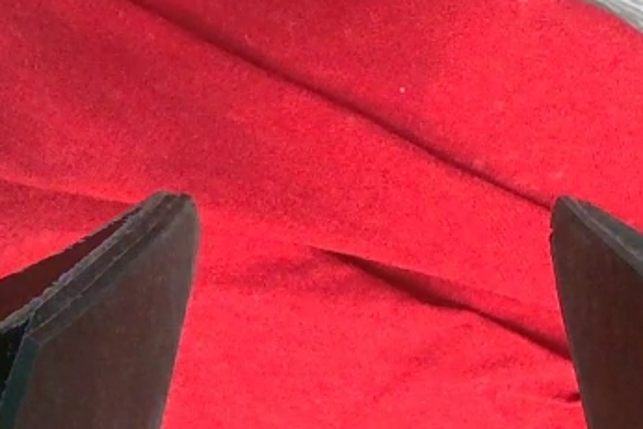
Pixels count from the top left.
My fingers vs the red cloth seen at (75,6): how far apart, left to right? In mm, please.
70 mm to the left
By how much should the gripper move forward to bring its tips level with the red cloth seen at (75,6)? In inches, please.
1.9 in
